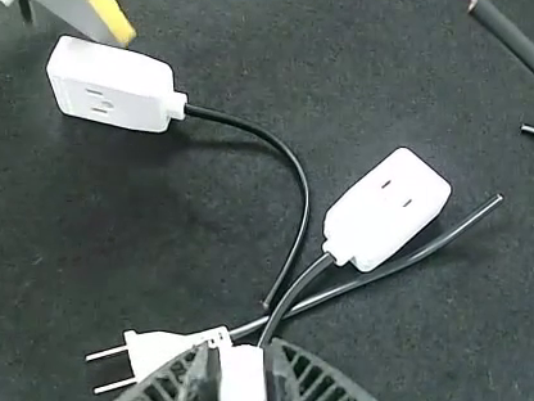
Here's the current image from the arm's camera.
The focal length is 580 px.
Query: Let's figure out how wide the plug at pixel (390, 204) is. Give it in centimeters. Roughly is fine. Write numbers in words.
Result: three centimetres
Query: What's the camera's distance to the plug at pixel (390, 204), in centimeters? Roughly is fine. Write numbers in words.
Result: twenty-four centimetres
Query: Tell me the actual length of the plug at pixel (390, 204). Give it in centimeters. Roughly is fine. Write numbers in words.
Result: six centimetres
